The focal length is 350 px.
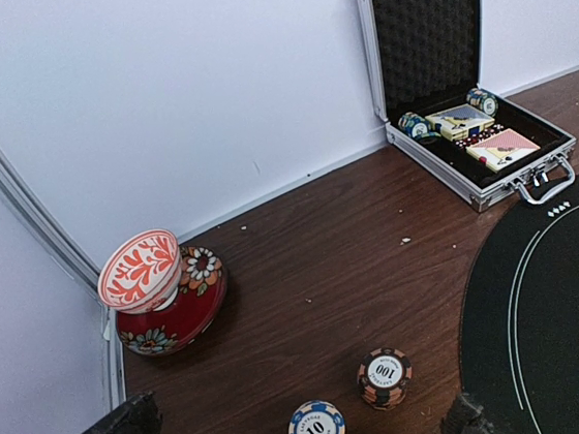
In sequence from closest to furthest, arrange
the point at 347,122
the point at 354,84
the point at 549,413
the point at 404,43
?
the point at 549,413 → the point at 404,43 → the point at 354,84 → the point at 347,122

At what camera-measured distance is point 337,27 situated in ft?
1.367

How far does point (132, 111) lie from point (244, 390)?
0.348 m

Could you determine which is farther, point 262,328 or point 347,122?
point 347,122

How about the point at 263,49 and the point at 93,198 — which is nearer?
the point at 263,49

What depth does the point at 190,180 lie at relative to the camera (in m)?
0.476

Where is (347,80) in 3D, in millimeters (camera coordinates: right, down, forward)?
(82, -195, 466)

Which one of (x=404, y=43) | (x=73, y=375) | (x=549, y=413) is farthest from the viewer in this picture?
(x=404, y=43)

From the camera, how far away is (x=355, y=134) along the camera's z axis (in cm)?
52.1

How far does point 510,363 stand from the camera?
23.7 centimetres

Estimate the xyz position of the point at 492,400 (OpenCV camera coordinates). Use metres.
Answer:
(0.164, 0.146, 0.221)

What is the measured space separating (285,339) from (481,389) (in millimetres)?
189

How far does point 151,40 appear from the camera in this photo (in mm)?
356

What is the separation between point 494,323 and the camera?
0.878ft

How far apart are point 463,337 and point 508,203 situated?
0.626 ft

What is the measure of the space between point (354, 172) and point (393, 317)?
24.1 cm

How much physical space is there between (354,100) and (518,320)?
0.367 metres

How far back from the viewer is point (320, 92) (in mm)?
465

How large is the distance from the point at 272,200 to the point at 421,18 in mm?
336

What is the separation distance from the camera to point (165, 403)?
306 mm

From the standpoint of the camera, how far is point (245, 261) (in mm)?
421

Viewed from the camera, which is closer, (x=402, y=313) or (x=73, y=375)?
(x=402, y=313)

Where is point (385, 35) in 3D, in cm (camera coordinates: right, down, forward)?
(12.3, -23.9, 40.4)
